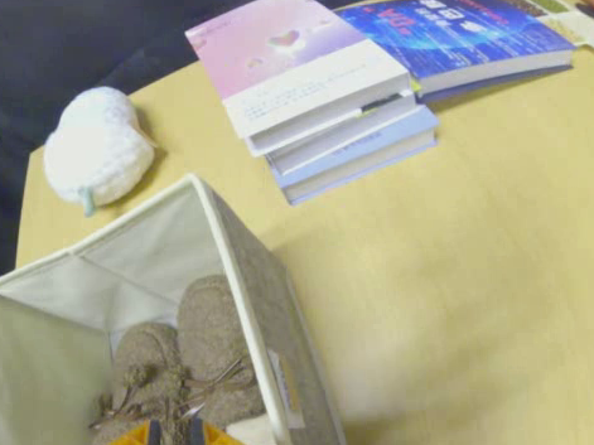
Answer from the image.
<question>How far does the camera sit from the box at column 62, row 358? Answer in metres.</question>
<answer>0.27 metres</answer>
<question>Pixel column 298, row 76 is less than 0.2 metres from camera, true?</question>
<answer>No</answer>
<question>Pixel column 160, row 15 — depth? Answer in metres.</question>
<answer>0.60 metres</answer>
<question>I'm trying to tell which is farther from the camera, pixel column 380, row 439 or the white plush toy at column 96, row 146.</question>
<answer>The white plush toy at column 96, row 146</answer>
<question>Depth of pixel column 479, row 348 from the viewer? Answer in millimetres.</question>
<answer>293 millimetres</answer>
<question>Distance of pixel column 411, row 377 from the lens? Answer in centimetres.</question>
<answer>30 centimetres</answer>
